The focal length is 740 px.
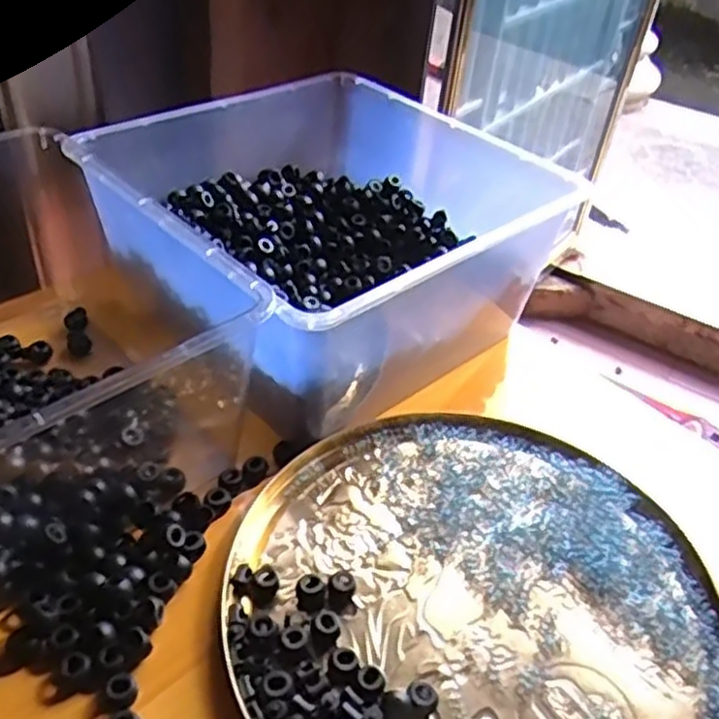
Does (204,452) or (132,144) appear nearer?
(204,452)

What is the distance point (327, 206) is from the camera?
689mm

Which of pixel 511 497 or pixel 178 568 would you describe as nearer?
pixel 178 568

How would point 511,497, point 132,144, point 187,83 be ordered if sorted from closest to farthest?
point 511,497 < point 132,144 < point 187,83

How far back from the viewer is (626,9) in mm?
1182

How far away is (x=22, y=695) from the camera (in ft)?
1.28

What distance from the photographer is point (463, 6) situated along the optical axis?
2.529ft

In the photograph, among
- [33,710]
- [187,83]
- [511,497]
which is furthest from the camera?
[187,83]

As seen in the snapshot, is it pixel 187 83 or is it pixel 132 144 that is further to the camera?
pixel 187 83

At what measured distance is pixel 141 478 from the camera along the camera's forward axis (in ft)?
1.58

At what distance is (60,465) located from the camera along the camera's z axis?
0.47 metres

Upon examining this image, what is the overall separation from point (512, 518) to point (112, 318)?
36.0cm

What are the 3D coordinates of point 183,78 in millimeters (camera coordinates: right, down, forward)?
(-162, -259, 685)

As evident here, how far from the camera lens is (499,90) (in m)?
0.97

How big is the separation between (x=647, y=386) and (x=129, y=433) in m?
1.16

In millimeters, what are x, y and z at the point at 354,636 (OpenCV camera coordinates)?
(-3, 159, 427)

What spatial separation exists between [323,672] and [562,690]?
0.440 feet

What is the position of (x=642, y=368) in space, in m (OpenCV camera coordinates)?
(0.549, 0.018, 1.445)

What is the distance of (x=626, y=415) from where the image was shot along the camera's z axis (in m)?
1.47

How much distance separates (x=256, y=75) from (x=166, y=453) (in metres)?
0.40

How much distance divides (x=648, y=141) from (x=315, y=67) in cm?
210.0

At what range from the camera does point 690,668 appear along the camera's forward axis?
427 millimetres

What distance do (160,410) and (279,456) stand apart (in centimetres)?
9.1
